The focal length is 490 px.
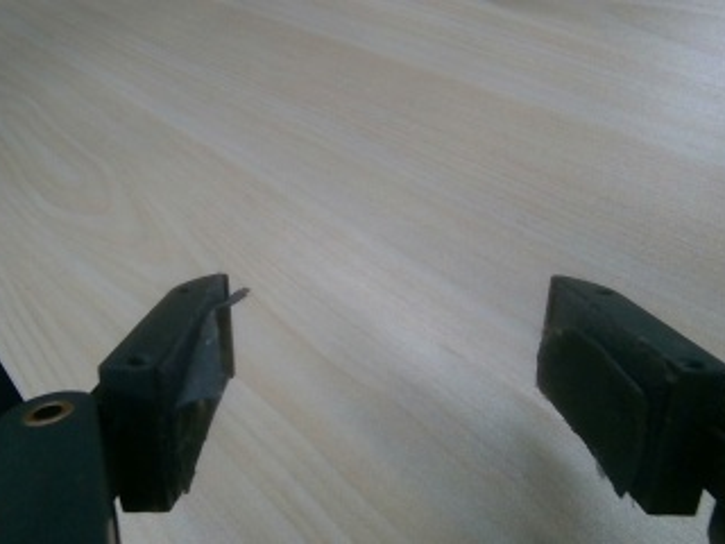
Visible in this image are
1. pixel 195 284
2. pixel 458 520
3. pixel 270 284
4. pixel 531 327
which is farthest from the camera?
pixel 270 284

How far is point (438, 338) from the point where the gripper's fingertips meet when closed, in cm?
3.5

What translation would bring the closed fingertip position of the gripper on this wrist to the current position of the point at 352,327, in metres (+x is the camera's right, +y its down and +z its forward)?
(-0.007, 0.010, 0.034)

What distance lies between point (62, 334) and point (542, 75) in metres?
0.199

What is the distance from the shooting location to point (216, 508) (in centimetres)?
12.5

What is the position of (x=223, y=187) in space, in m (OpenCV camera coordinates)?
(-0.055, -0.033, 0.190)

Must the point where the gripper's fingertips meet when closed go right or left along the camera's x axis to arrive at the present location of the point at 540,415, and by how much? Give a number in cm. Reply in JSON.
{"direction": "right", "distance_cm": 4.0}

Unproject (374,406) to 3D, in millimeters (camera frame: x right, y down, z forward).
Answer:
(3, 36, 133)

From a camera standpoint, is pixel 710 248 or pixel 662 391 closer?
pixel 662 391

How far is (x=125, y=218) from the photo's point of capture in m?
0.191

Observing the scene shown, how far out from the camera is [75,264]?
183mm

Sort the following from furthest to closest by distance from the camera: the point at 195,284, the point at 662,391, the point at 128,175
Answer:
the point at 128,175
the point at 195,284
the point at 662,391

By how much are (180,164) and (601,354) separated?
0.586 ft

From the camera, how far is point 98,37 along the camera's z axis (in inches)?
10.97

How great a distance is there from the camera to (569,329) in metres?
0.086

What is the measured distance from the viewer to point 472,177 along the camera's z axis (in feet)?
0.555

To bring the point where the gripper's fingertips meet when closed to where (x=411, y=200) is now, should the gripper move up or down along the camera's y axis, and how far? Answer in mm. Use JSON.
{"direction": "up", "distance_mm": 31}

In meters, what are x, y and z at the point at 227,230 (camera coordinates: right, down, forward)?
(-0.049, -0.015, 0.178)

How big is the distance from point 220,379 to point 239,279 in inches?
2.96

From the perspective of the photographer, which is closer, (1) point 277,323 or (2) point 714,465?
(2) point 714,465

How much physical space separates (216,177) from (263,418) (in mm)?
102

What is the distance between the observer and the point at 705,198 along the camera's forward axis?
148 millimetres

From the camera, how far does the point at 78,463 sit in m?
0.054

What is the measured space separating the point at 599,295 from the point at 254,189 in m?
0.135

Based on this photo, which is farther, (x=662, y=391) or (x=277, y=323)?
(x=277, y=323)

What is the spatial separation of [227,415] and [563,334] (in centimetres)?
9.4

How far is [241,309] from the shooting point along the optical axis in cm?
15.8
